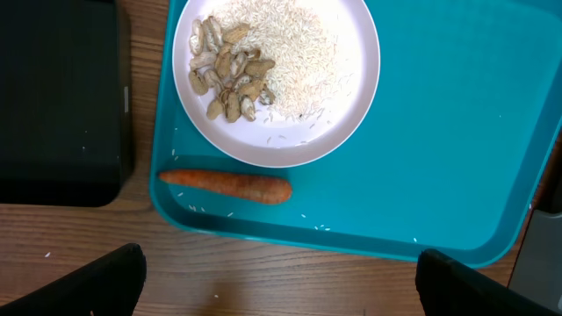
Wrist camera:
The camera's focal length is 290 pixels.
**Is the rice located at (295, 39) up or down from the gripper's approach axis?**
up

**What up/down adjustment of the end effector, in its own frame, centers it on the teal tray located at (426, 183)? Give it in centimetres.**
9.3 centimetres down

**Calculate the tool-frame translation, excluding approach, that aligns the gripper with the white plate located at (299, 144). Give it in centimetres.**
1.8 centimetres right / 4.2 centimetres down

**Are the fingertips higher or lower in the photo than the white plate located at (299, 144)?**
lower

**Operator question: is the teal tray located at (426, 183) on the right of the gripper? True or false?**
true

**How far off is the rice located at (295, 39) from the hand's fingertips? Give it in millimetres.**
~216 millimetres

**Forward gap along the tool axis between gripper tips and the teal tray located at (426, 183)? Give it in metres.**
~0.204 metres

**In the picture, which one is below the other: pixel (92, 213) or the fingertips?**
the fingertips

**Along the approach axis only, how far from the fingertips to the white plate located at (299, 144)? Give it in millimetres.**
~195 millimetres

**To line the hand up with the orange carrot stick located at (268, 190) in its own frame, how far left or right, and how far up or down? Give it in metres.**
0.013 metres left / 0.073 metres down

